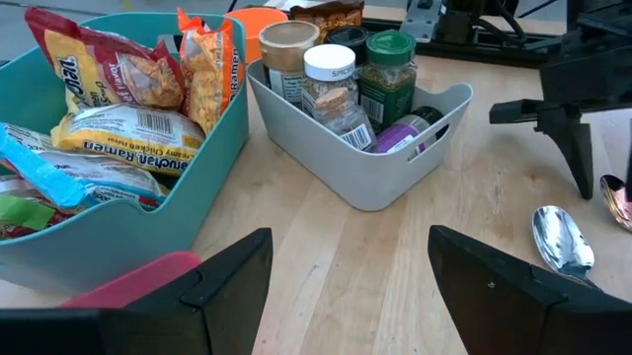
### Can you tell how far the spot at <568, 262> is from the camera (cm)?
23.9 centimetres

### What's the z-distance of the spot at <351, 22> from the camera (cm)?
32.3 centimetres

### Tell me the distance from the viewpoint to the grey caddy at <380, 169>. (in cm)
24.6 centimetres

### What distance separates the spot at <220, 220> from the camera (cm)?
30.0 centimetres

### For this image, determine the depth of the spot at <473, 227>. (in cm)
28.0 centimetres

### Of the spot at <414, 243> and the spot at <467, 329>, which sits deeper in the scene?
the spot at <414, 243>

